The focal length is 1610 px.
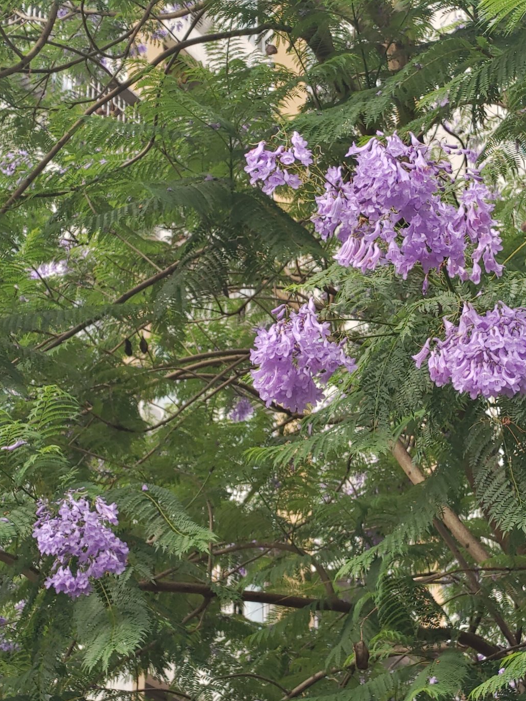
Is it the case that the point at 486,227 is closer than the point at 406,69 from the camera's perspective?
Yes

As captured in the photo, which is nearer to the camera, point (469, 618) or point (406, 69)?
point (406, 69)

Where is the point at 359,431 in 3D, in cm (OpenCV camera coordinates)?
(27, 22, 446)

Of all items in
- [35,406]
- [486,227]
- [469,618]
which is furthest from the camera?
[469,618]

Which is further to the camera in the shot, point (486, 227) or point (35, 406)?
point (35, 406)

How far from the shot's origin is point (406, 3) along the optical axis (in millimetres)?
5864

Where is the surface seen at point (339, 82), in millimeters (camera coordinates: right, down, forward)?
(310, -1084, 6585)

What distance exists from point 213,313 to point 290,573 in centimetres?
175

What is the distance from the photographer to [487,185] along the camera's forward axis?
22.0ft

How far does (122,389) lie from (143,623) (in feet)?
6.96

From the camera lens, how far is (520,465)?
4.27m

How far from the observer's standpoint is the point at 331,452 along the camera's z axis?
204 inches

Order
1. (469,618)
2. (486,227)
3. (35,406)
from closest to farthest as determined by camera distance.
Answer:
(486,227) < (35,406) < (469,618)

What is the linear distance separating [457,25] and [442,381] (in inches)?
86.7

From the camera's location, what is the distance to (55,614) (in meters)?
5.31

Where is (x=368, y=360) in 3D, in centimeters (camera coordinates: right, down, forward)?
(29, 3, 436)

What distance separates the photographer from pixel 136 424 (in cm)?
701

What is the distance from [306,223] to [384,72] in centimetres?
70

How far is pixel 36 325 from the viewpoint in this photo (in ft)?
19.3

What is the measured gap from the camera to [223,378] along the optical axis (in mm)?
7379

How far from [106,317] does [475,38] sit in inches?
86.3

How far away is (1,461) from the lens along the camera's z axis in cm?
522

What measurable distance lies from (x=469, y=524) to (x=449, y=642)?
1472mm
